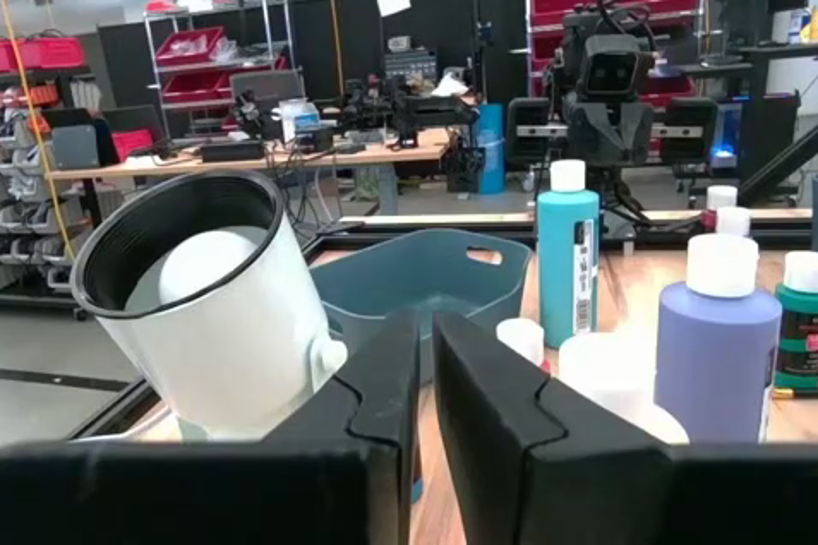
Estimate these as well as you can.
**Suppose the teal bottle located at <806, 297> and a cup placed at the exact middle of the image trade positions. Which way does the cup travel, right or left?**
right

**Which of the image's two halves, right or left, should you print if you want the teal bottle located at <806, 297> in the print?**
right

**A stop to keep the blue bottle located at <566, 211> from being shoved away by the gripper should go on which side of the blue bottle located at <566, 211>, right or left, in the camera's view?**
right

